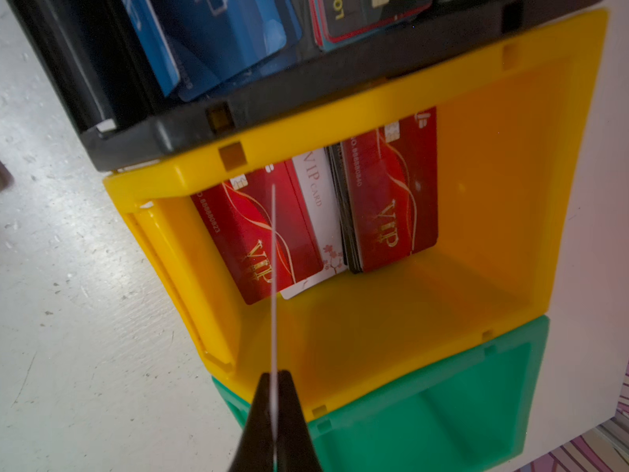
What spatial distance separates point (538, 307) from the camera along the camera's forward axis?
0.148 meters

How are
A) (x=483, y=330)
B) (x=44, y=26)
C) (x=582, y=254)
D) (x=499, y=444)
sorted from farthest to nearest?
(x=582, y=254), (x=499, y=444), (x=483, y=330), (x=44, y=26)

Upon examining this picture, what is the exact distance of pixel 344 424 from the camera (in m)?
0.133

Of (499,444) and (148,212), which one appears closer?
(148,212)

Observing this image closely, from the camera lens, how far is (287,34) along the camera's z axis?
114 millimetres

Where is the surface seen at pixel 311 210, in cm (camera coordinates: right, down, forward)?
(-0.3, -1.4, 15.6)

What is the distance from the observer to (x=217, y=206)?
13.6 cm

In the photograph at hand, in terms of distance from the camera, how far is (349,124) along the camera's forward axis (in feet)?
0.267

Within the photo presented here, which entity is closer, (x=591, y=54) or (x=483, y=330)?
(x=591, y=54)

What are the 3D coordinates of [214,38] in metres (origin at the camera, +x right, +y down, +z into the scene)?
(-0.043, -0.078, 0.106)

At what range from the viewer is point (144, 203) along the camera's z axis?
0.093m

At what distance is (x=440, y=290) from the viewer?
163mm

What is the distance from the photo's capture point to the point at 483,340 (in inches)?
5.79

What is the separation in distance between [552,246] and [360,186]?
3.44 inches

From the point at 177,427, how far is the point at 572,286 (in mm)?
385

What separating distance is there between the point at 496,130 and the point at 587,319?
311 mm

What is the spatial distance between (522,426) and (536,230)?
0.146 m

